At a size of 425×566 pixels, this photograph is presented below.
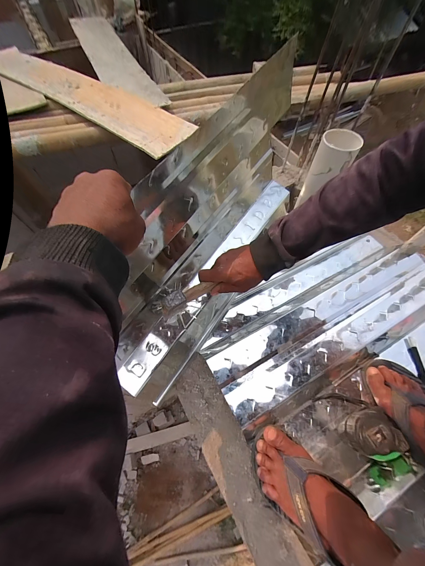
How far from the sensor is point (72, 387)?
88 mm

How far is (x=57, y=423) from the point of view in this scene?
7.8cm

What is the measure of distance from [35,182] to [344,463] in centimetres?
227.4

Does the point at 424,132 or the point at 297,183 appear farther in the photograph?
the point at 297,183

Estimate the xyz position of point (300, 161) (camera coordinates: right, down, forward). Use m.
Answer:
(0.321, -0.443, 0.832)

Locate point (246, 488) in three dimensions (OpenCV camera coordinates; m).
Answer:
(0.060, 0.365, 0.406)

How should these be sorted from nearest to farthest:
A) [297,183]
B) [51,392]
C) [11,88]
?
[51,392]
[297,183]
[11,88]

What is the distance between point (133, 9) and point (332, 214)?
2.011 meters

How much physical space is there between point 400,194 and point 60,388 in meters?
0.366

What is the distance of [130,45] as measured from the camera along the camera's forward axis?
1.459 metres

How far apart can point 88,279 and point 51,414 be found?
0.223ft

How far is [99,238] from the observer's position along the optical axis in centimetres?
15.5

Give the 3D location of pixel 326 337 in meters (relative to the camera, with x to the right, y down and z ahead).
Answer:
(0.245, 0.118, 0.495)

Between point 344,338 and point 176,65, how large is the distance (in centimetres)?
179.9

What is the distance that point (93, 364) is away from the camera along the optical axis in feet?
0.334

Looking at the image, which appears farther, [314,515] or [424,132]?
[314,515]

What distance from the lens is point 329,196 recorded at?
12.72 inches

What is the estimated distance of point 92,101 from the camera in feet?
2.854

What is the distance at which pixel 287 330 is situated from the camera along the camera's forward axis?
50.0 cm

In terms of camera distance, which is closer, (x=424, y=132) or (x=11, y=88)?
(x=424, y=132)

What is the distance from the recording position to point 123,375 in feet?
1.410

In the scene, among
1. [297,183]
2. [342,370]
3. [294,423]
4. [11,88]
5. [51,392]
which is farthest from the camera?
[11,88]

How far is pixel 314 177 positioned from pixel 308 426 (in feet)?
1.687
